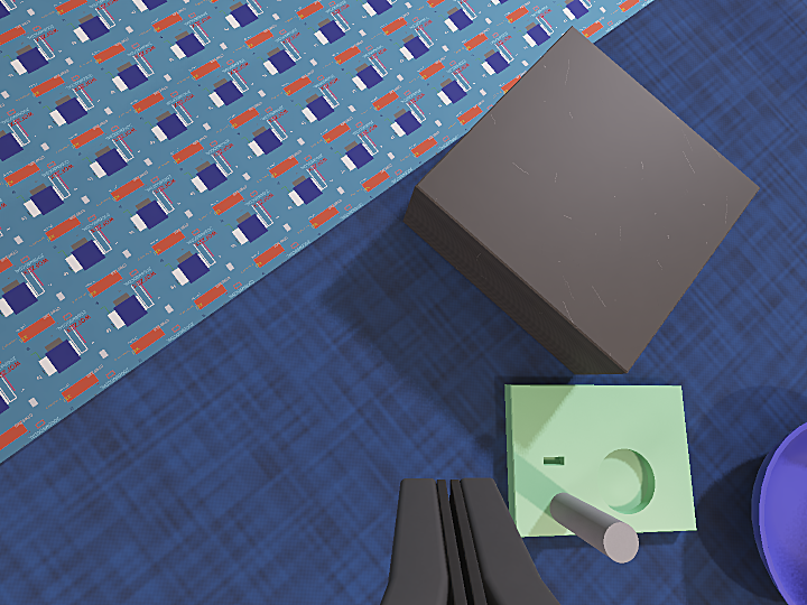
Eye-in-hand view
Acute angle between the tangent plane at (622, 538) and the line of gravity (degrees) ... 90
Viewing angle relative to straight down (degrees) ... 12
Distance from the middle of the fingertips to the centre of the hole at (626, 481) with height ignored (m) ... 0.14
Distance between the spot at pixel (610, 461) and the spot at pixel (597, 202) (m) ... 0.15
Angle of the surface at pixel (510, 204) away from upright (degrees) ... 90
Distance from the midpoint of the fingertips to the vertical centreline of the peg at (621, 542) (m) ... 0.11
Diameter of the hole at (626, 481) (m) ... 0.04
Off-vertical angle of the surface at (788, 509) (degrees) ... 90
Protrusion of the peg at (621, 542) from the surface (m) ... 0.05
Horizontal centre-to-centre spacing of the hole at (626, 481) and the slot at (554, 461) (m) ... 0.04
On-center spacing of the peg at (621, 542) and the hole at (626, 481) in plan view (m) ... 0.04
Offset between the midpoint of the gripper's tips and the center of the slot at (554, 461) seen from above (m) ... 0.10
